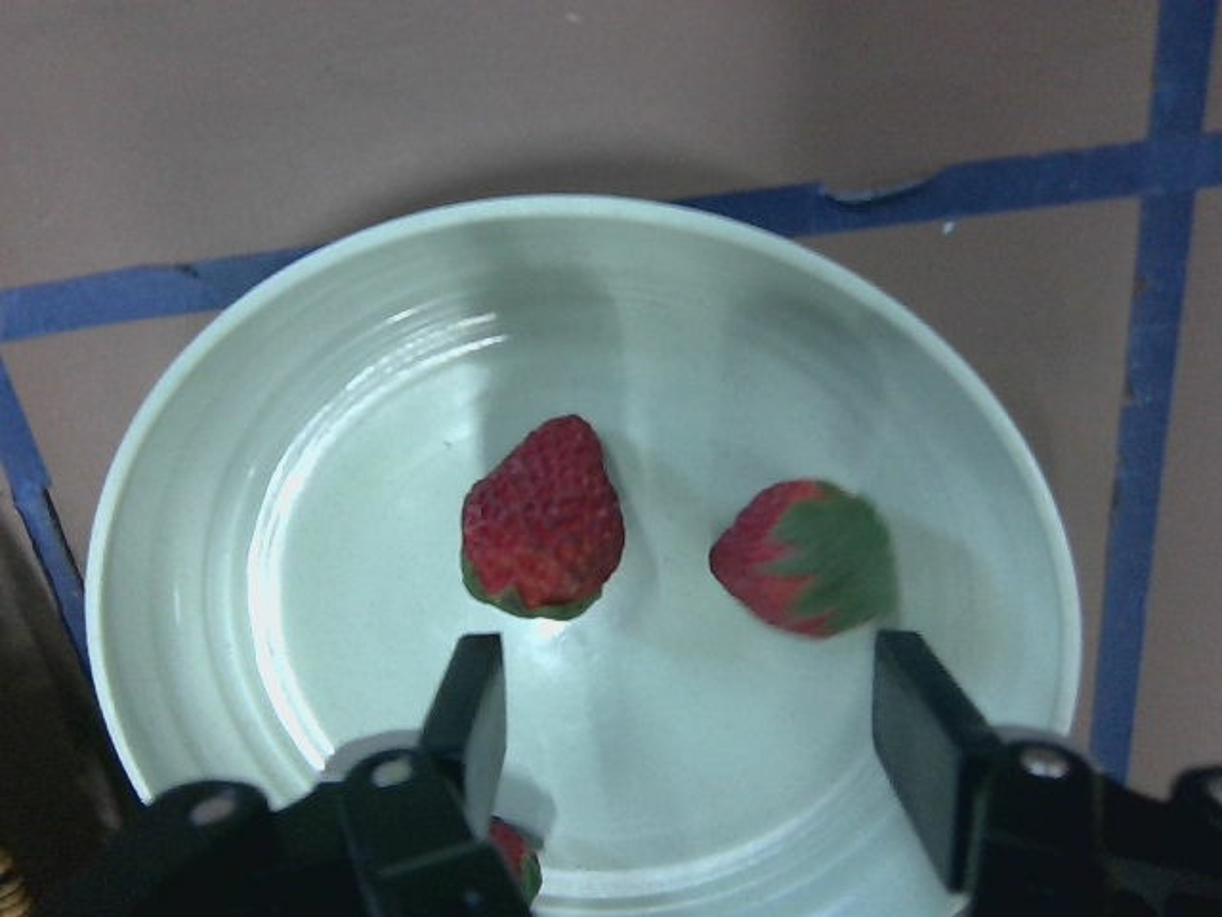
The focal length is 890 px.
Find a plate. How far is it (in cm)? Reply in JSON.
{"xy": [268, 572], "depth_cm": 19.3}
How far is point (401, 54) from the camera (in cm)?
16.1
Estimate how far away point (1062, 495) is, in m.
0.19
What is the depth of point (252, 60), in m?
0.16
